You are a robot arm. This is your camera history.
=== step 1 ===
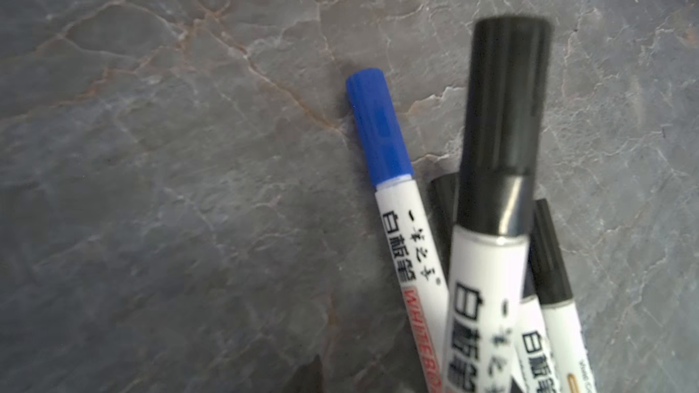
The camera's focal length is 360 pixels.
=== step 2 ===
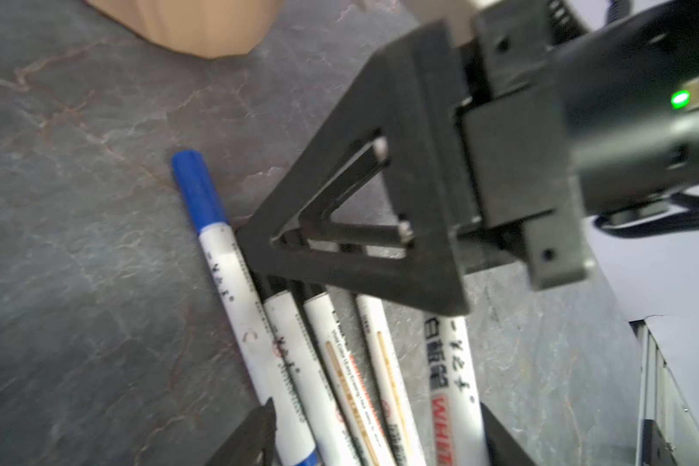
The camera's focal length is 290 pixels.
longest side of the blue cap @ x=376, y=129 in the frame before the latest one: 3.4 cm
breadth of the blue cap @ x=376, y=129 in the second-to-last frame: 1.3 cm
